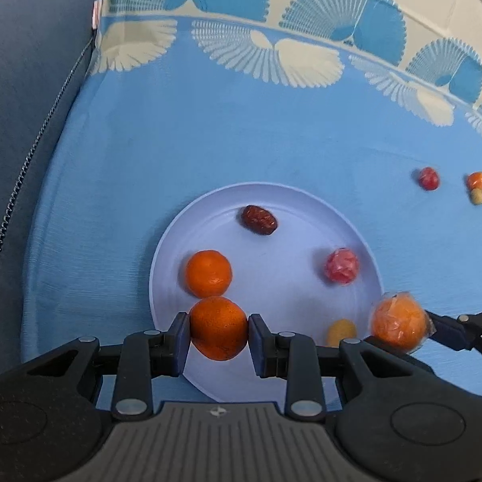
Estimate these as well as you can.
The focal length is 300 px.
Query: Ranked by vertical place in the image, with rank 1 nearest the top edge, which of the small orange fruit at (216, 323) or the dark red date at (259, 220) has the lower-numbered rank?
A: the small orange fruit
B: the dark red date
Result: B
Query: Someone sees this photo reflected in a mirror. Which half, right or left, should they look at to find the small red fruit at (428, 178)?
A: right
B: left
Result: B
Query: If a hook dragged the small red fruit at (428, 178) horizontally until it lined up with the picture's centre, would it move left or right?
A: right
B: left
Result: B
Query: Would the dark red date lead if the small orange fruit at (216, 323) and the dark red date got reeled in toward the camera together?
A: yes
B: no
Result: B
